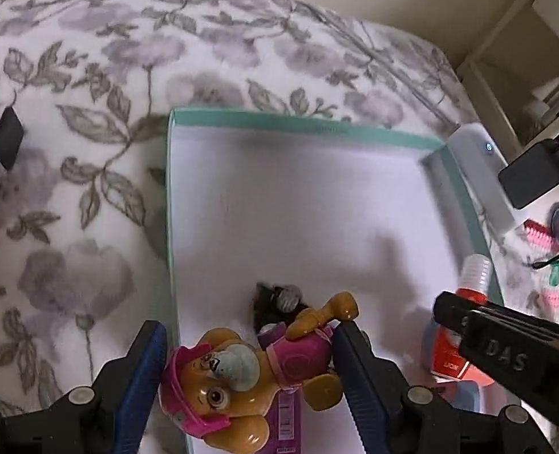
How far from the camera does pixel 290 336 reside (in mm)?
110

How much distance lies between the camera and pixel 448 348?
17.6cm

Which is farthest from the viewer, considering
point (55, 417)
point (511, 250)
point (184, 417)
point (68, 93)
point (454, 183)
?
point (511, 250)

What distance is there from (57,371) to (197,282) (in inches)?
3.59

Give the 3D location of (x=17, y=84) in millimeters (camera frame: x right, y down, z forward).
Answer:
(-200, -114, 199)

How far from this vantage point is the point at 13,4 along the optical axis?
235mm

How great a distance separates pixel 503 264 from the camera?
0.942ft

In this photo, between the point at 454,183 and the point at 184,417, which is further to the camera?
the point at 454,183

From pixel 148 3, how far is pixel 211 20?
0.229 ft

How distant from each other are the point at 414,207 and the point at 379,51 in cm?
22.1

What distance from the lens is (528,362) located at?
8.3 centimetres

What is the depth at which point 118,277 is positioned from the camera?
17.4 centimetres

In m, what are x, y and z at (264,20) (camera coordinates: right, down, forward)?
(-0.011, -0.218, 0.324)

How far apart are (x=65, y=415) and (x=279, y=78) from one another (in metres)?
0.287

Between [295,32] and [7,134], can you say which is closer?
[7,134]

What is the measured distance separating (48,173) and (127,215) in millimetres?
62

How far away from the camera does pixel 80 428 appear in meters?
0.057

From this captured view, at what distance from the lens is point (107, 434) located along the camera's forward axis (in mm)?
60

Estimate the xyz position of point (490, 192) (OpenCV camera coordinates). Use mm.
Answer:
(210, -35, 302)

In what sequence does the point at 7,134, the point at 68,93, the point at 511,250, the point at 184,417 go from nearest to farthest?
1. the point at 184,417
2. the point at 7,134
3. the point at 68,93
4. the point at 511,250

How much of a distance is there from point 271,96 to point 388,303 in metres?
0.181

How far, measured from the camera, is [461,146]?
1.045ft

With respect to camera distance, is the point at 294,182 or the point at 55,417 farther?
the point at 294,182
